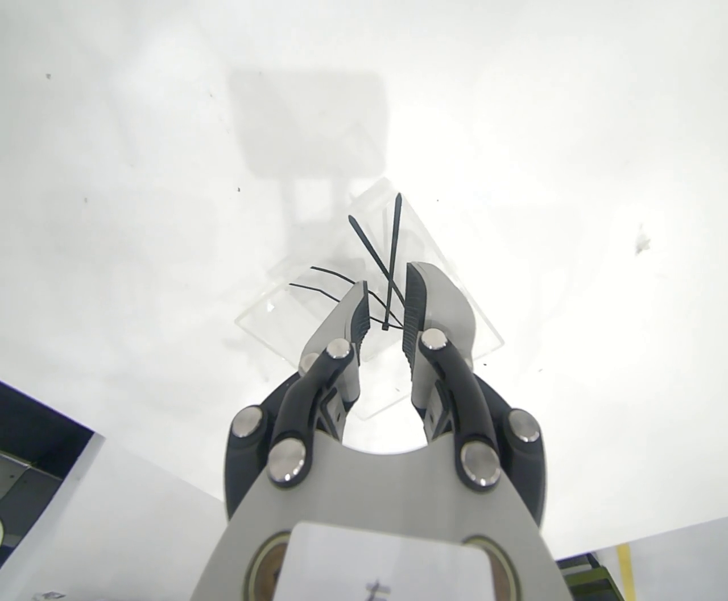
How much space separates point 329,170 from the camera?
0.126 m

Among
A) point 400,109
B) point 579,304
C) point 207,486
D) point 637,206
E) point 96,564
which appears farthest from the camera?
point 96,564

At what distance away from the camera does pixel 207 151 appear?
0.119 m

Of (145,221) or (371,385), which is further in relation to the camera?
(371,385)

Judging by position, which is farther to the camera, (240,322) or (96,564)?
(96,564)

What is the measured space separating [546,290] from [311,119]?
0.168 m

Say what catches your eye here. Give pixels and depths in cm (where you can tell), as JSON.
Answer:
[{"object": "shallow clear tray", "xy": [422, 241]}, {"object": "white table", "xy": [143, 200], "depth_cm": 12.6}]

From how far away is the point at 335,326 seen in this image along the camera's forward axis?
9.7 centimetres

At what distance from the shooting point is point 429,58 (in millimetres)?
109

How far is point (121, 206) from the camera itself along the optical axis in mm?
127

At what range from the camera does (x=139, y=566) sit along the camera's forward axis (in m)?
1.622

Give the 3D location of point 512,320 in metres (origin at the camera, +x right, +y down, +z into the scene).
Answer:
(0.087, 0.027, 0.174)

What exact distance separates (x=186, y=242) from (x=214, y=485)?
0.242 meters

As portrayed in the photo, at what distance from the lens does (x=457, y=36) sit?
0.107 m

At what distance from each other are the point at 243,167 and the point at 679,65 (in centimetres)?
21.0

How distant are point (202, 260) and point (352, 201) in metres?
0.091

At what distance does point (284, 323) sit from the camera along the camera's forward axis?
16.3 centimetres

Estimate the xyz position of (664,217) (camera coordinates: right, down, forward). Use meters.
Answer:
(0.162, -0.037, 0.148)
